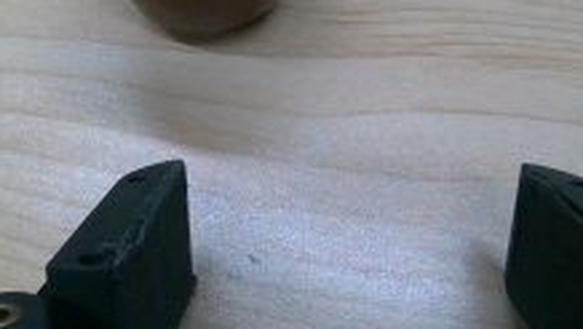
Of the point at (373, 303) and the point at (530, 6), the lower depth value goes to the point at (373, 303).
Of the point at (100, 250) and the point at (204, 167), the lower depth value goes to the point at (100, 250).
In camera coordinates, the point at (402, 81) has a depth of 0.130 meters.
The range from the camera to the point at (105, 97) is 0.128 meters.
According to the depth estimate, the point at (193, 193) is 0.116 meters from the camera.
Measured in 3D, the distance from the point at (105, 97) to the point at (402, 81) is 0.065 meters.
